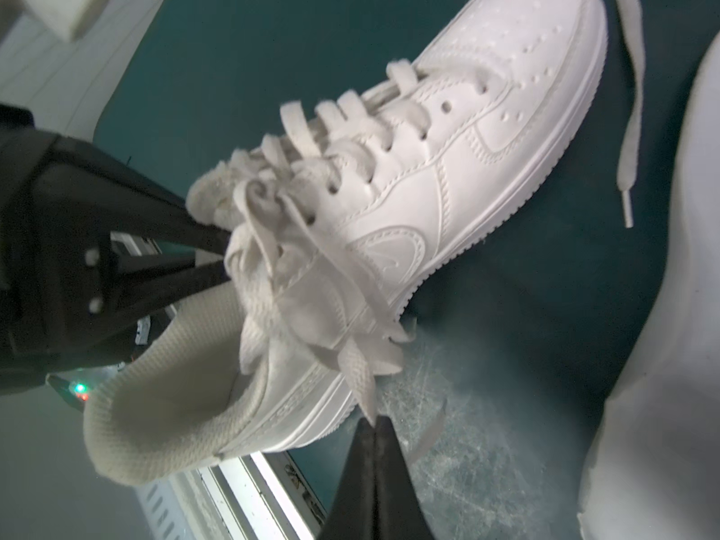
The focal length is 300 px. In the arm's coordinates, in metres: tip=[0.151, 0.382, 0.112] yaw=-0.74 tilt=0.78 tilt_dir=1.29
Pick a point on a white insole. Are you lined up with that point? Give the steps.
White insole: at (699, 280)
Where the gripper would land if lowered straight down: (382, 440)
Offset right in the image ≈ 0.124 m
Offset up in the image ≈ 0.055 m
Image right, in the arm's axes = (cos(yaw), sin(yaw)) = (cos(-0.74), sin(-0.74)) = (0.738, -0.674)
Image up, in the arm's axes = (-sin(yaw), cos(yaw)) = (0.674, 0.738)
Move = offset right · image right + offset up · image up = 0.124 · (0.738, -0.674) + 0.055 · (0.674, 0.738) = (0.129, -0.043) m
New position = tip + move = (0.151, 0.382) + (0.129, -0.043) = (0.280, 0.339) m
Length of the move = √(0.129² + (-0.043)²) = 0.136 m
Lined up (within 0.02 m)? 0.136 ≥ 0.02, so no
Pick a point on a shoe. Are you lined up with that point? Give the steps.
Shoe: at (441, 164)
Where the gripper would land if lowered straight down: (382, 440)
Offset right in the image ≈ 0.020 m
Offset up in the image ≈ 0.090 m
Image right, in the arm's axes = (cos(yaw), sin(yaw)) = (cos(-0.74), sin(-0.74)) = (0.738, -0.674)
Image up, in the arm's axes = (-sin(yaw), cos(yaw)) = (0.674, 0.738)
Move = offset right · image right + offset up · image up = 0.020 · (0.738, -0.674) + 0.090 · (0.674, 0.738) = (0.075, 0.053) m
New position = tip + move = (0.151, 0.382) + (0.075, 0.053) = (0.226, 0.435) m
Length of the move = √(0.075² + 0.053²) = 0.092 m
Lined up (within 0.02 m)? 0.092 ≥ 0.02, so no
